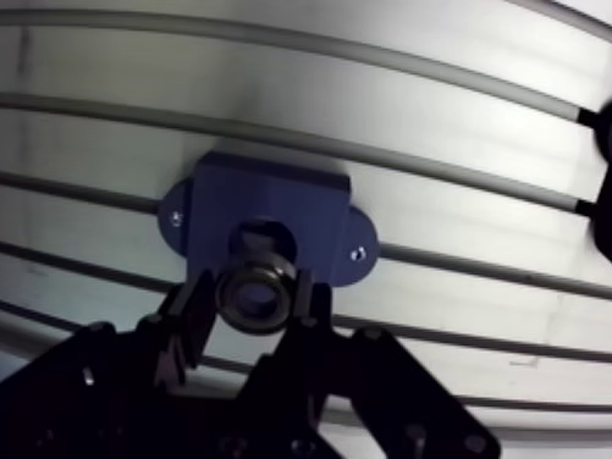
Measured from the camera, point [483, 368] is 28.1 cm away.
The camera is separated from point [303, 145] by 23.8 cm.
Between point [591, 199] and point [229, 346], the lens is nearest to point [591, 199].
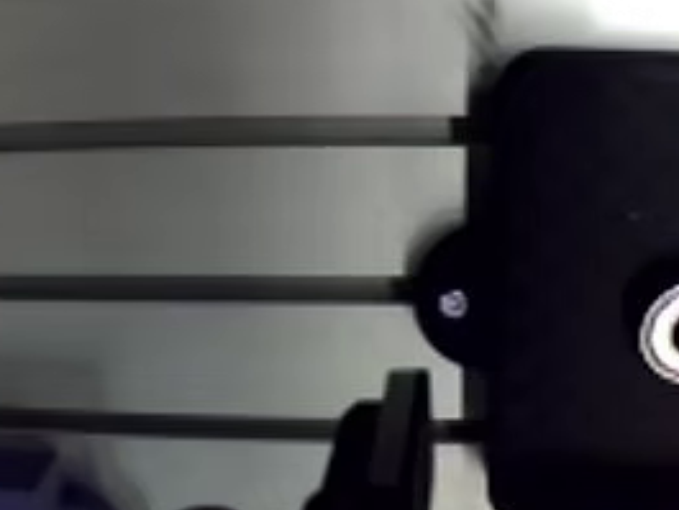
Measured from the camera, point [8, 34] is 28.4 cm away.
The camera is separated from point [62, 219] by 30.4 cm.
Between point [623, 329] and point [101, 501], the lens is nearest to point [623, 329].
